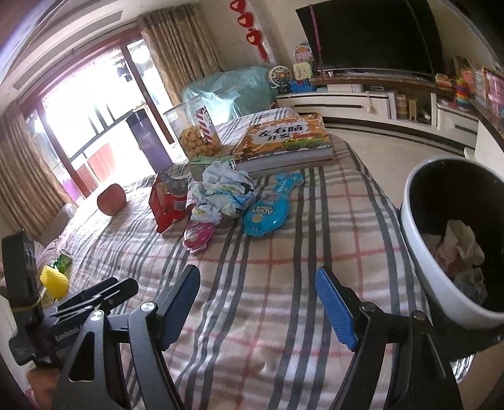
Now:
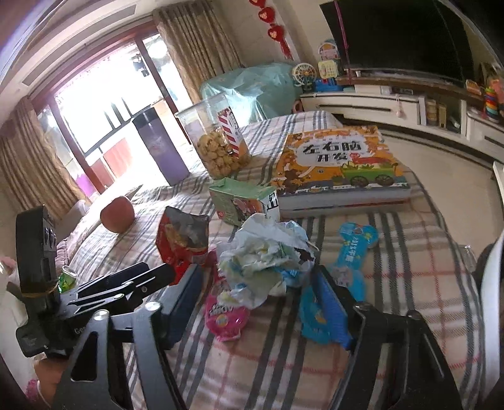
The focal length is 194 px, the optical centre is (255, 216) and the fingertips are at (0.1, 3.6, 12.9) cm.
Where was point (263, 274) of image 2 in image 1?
[219, 197]
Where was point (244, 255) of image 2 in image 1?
[207, 184]
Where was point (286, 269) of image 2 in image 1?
[235, 196]
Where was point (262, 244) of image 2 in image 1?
[218, 178]
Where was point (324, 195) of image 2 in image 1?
[267, 159]
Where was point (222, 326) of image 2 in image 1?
[193, 241]
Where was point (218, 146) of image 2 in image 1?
[196, 137]
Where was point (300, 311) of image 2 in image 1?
[243, 221]
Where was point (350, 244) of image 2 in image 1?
[281, 183]
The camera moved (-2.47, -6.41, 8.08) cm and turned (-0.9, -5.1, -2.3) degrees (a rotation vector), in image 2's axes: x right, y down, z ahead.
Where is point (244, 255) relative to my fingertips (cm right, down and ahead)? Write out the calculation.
Same point in image 1: (207, 184)
Lens distortion: small
With the camera's turn undone = (207, 184) rotated by (0.9, 5.1, 2.3) degrees = (226, 180)
Disparity in y = 180 − 255 = -75 px
Pixels from centre = 180 − 216 = -36 px
Depth = (focal length × move down − pixels from centre × move ahead) / disparity = (194 × (-6.41) − (-36) × 8.08) / (-75) = (-1243.54 − (-290.88)) / (-75) = -952.66 / (-75) = 12.7 cm
Right of the camera = (x − centre x) × depth / focal length = (244 − 255) × 12.7 / 194 = -0.7 cm
Down from the camera = (y − centre y) × depth / focal length = (255 − 216) × 12.7 / 194 = 2.6 cm
Offset = (right, down, depth) − fingertips = (-0.7, 2.6, 12.7) − (0.1, 3.6, 12.9) = (-0.8, -1.0, -0.2) cm
Would the fingertips close on that exact spot? maybe
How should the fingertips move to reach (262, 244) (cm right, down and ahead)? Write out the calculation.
Same point in image 1: (218, 178)
Lens distortion: small
With the camera's turn undone = (218, 178) rotated by (0.9, 5.1, 2.3) degrees = (237, 174)
Disparity in y = 174 − 244 = -70 px
Pixels from centre = 174 − 216 = -42 px
Depth = (focal length × move down − pixels from centre × move ahead) / disparity = (194 × (-6.41) − (-42) × 8.08) / (-70) = (-1243.54 − (-339.36)) / (-70) = -904.18 / (-70) = 12.9 cm
Right of the camera = (x − centre x) × depth / focal length = (262 − 255) × 12.9 / 194 = 0.5 cm
Down from the camera = (y − centre y) × depth / focal length = (244 − 216) × 12.9 / 194 = 1.9 cm
Offset = (right, down, depth) − fingertips = (0.5, 1.9, 12.9) − (0.1, 3.6, 12.9) = (0.4, -1.7, 0.0) cm
Would the fingertips close on that exact spot? maybe
